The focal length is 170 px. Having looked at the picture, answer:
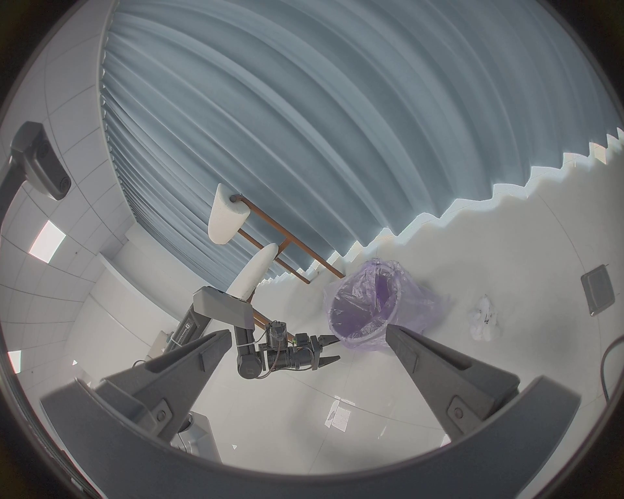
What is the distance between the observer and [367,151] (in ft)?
1.938

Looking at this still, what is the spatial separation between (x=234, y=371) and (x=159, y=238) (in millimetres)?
3213

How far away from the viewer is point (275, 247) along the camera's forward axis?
77.7 centimetres

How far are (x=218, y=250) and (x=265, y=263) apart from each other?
1435 mm

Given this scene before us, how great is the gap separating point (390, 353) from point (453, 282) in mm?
317

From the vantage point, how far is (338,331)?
0.410 metres

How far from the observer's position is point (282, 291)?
4.837ft

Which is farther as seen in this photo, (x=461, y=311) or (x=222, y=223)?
(x=222, y=223)

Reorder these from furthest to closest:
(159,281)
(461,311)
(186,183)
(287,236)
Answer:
1. (159,281)
2. (186,183)
3. (287,236)
4. (461,311)

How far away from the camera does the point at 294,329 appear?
97.9 centimetres

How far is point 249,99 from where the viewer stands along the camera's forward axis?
1.766 feet

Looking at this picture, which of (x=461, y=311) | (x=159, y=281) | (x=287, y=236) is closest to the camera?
(x=461, y=311)

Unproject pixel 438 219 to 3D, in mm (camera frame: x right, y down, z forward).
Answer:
(589, -140, 659)

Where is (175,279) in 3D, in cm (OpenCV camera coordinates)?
(-311.5, 67.5, 317.8)

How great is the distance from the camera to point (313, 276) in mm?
1233

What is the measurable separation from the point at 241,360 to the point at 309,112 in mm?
797

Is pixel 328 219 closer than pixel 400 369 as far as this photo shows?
No

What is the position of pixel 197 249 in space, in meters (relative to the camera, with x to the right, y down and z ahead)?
(-1.570, -0.001, 2.058)

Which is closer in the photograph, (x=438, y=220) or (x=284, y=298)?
(x=438, y=220)

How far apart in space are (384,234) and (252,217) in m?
0.843

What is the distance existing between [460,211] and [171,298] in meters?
4.802

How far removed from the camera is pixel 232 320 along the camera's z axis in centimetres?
33.3

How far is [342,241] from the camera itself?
39.41 inches
